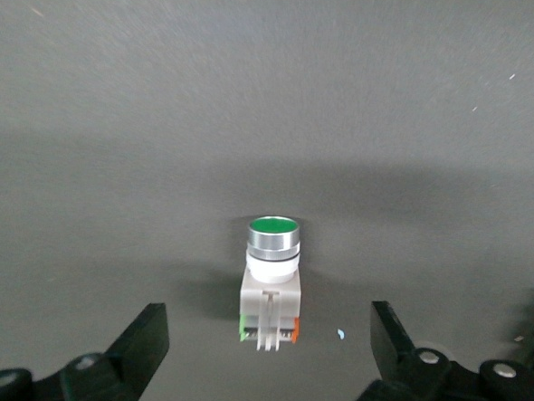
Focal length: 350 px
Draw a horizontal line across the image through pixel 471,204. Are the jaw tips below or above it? Below.
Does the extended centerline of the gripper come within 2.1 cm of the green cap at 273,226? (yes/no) No.
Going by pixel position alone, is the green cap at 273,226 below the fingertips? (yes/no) No.
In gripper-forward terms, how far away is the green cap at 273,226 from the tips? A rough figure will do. 2 cm.
